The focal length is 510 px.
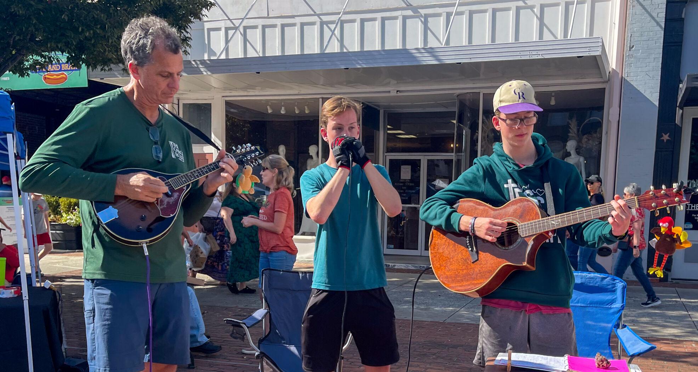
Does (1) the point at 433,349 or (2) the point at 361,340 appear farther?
(1) the point at 433,349

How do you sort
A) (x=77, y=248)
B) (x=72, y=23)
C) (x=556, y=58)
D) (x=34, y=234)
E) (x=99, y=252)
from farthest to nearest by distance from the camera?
(x=77, y=248)
(x=556, y=58)
(x=72, y=23)
(x=34, y=234)
(x=99, y=252)

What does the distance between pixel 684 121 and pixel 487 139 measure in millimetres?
3165

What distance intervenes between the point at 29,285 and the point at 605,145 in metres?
8.62

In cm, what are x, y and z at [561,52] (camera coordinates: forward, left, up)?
(742, -310, 195)

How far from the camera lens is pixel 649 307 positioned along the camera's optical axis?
21.9ft

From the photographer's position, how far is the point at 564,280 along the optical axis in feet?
7.73

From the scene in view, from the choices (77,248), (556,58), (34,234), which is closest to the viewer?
(34,234)

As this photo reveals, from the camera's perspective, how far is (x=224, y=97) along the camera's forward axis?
1105 centimetres

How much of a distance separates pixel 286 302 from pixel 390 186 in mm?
1717

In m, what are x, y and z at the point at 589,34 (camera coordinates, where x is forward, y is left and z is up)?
(8.73, -4.13, 2.59)

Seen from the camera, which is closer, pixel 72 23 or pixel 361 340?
pixel 361 340

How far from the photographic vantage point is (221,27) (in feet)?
34.9

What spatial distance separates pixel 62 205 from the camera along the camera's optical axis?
12.3 meters

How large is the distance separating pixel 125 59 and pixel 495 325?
207 cm

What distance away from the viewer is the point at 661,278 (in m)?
8.42

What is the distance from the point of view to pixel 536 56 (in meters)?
7.54

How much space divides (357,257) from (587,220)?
3.60 ft

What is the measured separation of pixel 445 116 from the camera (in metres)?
10.6

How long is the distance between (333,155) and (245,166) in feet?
1.64

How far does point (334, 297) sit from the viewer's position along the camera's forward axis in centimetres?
255

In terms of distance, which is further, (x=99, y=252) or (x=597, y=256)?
(x=597, y=256)

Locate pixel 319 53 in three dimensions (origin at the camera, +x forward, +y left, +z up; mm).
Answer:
(8617, 503, 2241)
